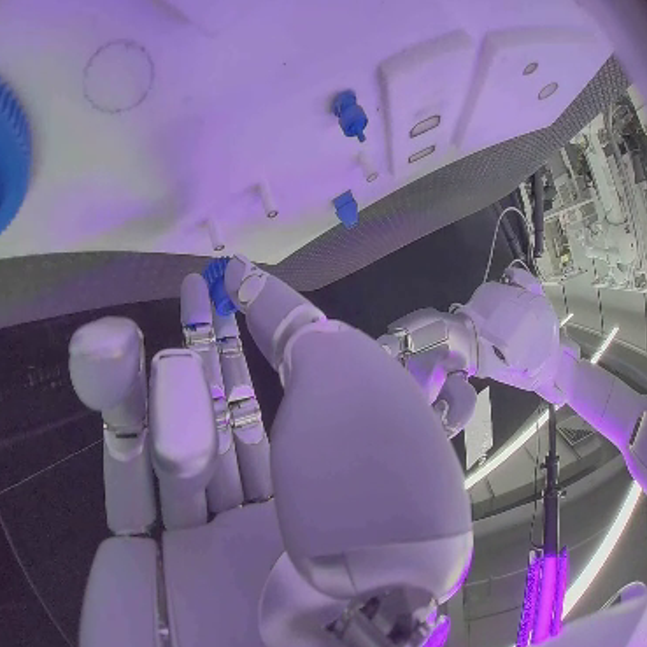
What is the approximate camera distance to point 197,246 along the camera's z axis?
172mm

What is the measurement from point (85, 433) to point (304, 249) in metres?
0.664

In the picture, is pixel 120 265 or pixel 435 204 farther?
pixel 435 204

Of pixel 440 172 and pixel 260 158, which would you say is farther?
pixel 440 172

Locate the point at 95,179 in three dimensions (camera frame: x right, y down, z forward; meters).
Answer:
(-0.095, -0.055, 0.066)

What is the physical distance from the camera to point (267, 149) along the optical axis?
0.397 feet

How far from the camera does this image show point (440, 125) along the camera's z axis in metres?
0.147

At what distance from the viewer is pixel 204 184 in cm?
11.8

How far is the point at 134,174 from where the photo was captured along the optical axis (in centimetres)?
8.0

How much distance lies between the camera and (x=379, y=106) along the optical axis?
122 mm

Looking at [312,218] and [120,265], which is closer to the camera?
[120,265]

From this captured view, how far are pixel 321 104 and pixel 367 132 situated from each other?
0.157 ft

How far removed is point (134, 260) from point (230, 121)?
0.113 metres

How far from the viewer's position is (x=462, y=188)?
0.339 metres

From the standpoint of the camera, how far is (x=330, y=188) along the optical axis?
0.649 feet

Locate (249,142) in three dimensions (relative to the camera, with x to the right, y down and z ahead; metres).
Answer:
(-0.035, -0.077, 0.109)

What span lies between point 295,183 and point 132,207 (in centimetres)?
11.1

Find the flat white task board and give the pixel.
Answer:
(223, 63)
